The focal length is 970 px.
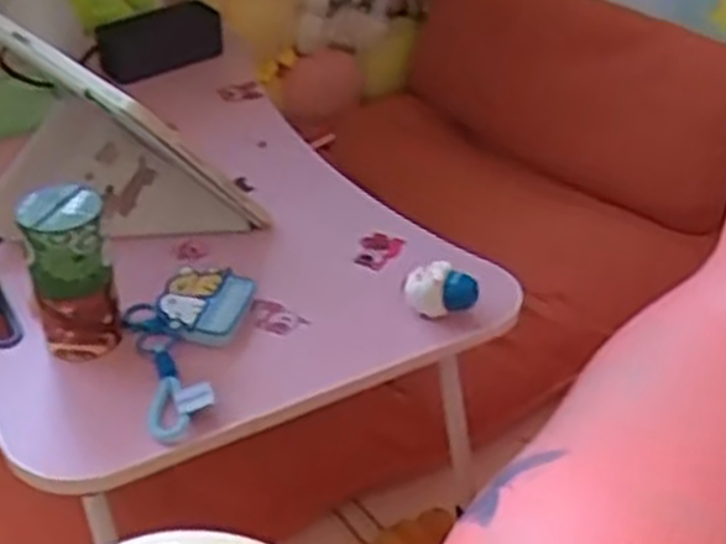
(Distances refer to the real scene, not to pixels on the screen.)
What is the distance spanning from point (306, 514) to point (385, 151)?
530 mm

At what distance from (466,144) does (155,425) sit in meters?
0.742

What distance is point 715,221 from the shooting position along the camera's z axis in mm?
1128

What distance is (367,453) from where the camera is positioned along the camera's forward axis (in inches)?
33.06

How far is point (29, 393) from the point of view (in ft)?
2.137

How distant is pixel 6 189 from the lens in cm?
76.3

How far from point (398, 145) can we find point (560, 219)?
0.242 meters

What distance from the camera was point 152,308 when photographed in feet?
2.325

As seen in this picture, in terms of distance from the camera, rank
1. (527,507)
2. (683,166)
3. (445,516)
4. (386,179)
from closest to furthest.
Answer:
(527,507)
(445,516)
(683,166)
(386,179)

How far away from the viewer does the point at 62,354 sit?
2.211 ft

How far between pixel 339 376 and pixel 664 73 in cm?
57.8

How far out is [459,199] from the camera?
3.980ft

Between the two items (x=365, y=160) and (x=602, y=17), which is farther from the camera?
(x=365, y=160)

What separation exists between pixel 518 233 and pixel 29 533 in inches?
26.44

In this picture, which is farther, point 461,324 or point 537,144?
point 537,144

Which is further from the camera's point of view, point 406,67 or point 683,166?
point 406,67

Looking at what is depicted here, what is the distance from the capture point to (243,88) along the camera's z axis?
3.262 ft

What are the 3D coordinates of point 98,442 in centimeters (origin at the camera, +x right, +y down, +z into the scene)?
(-17.2, 11.1, 62.7)

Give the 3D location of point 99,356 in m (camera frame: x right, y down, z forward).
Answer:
(-0.186, 0.060, 0.678)

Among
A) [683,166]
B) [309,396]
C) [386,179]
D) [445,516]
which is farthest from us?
[386,179]

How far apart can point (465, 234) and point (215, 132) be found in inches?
15.55

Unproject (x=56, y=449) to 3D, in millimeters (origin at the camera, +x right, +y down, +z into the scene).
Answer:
(-196, 114, 615)

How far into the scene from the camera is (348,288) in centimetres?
75.3
